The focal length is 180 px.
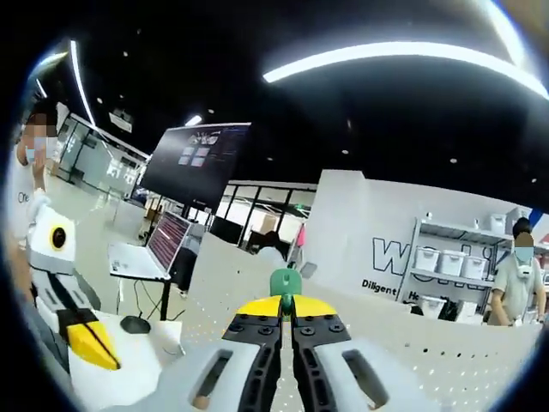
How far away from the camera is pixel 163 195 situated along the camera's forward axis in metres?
0.654

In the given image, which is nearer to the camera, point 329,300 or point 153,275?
point 329,300

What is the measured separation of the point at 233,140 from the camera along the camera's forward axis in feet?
1.942

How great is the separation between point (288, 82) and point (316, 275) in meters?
2.670

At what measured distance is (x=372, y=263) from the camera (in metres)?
2.359

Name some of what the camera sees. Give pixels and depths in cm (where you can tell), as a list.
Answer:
- mounting plate [413, 344]
- small green hook [285, 282]: 12.5 cm
- open laptop [159, 254]: 64.4 cm
- person [518, 287]
- large dark monitor [194, 162]: 62.2 cm
- mouse [135, 324]

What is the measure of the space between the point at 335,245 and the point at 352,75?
227.0 cm

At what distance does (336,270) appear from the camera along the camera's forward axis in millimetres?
2456

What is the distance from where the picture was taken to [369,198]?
2708 millimetres

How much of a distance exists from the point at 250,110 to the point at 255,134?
2.032 feet

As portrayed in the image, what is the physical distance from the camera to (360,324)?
0.547 ft

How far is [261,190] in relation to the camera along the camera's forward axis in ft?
16.330

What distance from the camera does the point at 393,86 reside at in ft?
4.197

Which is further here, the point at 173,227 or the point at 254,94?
the point at 254,94

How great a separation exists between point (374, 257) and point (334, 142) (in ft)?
5.972

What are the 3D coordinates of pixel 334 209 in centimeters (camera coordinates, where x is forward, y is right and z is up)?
(279.5, 77.3, 2.1)

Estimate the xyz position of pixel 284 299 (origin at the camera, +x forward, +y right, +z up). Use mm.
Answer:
(113, 0, -60)
